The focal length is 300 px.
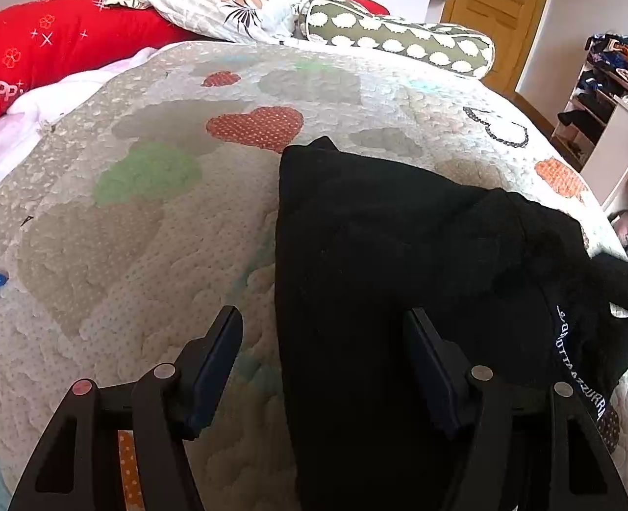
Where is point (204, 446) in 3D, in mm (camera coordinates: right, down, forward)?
(-47, 82, 104)

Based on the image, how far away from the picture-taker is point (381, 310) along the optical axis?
0.408 feet

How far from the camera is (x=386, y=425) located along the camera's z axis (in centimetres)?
10.0

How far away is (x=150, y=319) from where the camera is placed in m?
0.14

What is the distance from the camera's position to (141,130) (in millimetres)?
249

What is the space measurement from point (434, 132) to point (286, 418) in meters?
0.31

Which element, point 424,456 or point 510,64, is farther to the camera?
point 510,64

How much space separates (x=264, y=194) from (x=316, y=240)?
0.08 meters

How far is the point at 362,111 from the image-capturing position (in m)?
0.30

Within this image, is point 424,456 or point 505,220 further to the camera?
point 505,220

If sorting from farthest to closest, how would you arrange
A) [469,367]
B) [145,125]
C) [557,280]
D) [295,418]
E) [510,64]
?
[510,64]
[145,125]
[557,280]
[295,418]
[469,367]

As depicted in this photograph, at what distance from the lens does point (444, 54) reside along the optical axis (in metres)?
0.48

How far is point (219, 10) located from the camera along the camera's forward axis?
410 mm

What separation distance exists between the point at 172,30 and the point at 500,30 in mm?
2946

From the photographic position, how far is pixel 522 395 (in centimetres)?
6.4

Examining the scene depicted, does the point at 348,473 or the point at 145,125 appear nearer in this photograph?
the point at 348,473

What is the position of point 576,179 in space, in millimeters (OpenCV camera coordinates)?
(354, -97, 281)

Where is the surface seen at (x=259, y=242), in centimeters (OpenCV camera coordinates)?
(-3.3, -0.8, 17.7)

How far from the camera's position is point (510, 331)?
121mm

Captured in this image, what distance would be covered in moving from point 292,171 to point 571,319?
0.637ft

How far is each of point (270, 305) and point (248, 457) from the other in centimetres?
7.7

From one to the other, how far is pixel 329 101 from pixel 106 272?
0.29m

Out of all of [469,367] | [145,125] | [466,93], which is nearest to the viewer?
[469,367]
